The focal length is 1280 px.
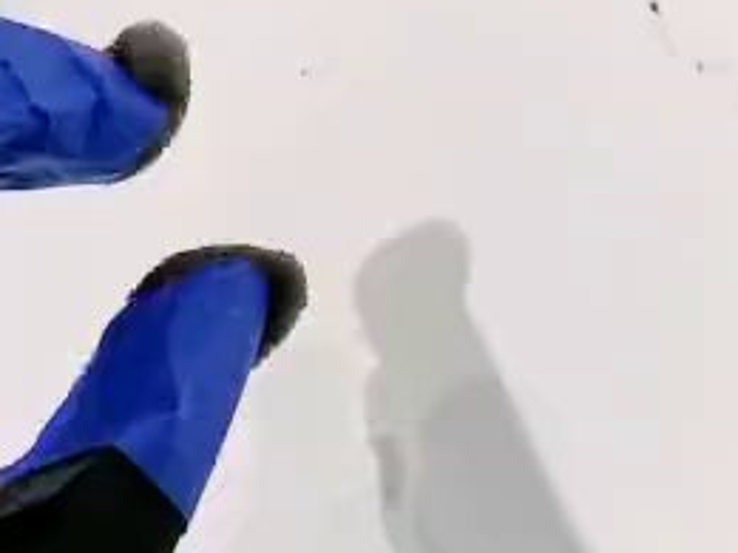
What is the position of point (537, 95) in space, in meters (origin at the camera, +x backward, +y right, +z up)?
(-0.144, 0.019, 0.021)

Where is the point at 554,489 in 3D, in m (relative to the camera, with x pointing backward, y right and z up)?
(-0.134, 0.019, -0.022)

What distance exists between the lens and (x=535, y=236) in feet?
0.463

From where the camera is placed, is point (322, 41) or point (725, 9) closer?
point (725, 9)

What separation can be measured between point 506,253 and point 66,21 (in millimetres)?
118

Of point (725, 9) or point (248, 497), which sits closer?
point (725, 9)

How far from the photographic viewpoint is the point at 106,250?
0.204 meters

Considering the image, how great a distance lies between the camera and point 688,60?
5.11 inches

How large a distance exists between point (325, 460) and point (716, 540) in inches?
2.13

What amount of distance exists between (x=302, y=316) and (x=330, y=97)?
29 millimetres

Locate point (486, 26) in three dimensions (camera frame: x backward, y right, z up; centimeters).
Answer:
(-15.2, 1.4, 3.0)

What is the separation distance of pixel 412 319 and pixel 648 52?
0.138ft

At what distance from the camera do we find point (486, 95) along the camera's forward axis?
0.150m

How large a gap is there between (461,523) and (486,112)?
0.152ft

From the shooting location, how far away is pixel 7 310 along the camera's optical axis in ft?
0.735

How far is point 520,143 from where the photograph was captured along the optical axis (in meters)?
0.145

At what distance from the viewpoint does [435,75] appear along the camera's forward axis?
157mm

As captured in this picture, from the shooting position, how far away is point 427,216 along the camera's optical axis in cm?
15.4

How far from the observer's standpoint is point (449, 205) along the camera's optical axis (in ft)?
0.497
